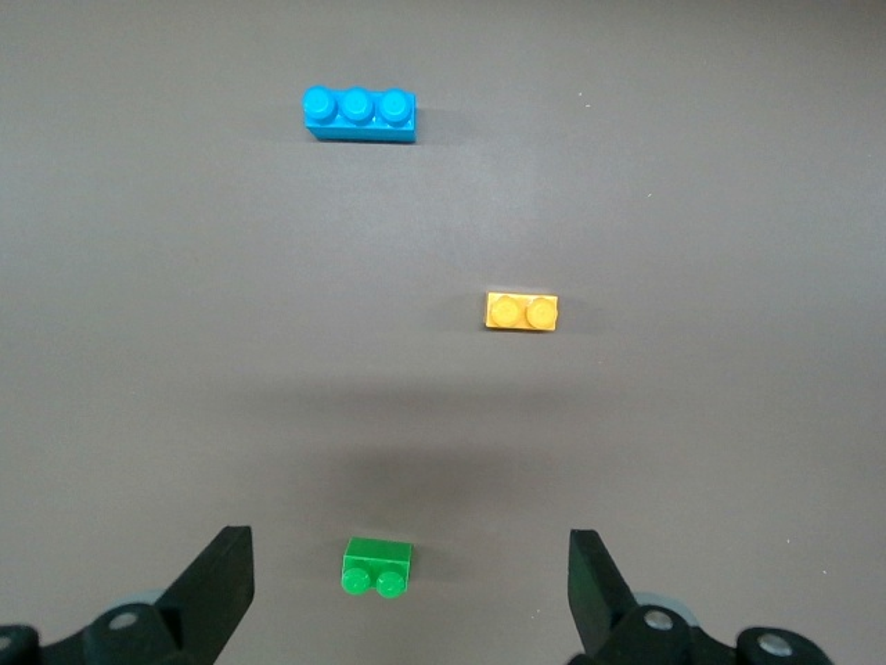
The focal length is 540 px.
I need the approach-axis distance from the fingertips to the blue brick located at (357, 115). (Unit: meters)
Approx. 0.307 meters.
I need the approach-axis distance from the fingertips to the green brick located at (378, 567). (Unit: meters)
Approx. 0.322 meters.
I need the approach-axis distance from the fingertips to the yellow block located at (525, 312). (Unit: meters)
Approx. 0.317 meters.
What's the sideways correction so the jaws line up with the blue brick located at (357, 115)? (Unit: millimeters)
66 millimeters to the left, roughly.
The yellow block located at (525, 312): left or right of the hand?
Right, judging by the image.
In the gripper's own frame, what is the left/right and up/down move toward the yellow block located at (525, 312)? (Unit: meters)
The gripper should go 0.079 meters to the right and 0.058 meters up.
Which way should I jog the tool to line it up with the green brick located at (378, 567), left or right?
Going by the photo, left.
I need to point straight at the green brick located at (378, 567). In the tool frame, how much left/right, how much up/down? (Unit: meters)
To line the gripper up with the green brick located at (378, 567) in its own frame, it should move 0.055 meters to the left and 0.181 meters down.
